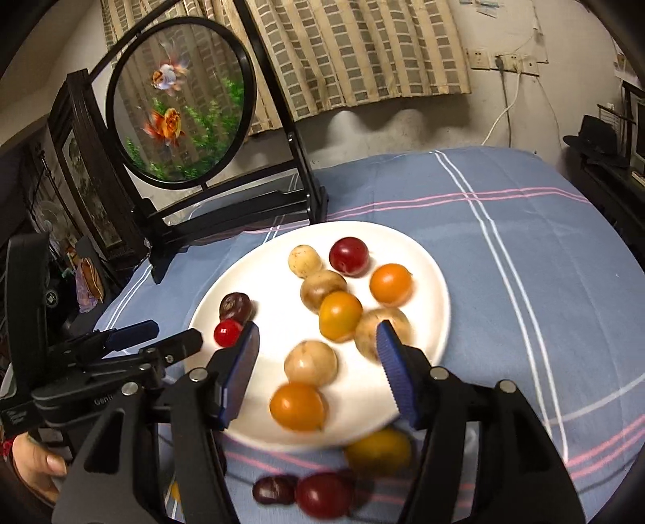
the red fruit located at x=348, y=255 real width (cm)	4.0
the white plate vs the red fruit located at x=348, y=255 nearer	white plate
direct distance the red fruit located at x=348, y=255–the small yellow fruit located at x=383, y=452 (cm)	17.9
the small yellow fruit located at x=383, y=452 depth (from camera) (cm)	11.0
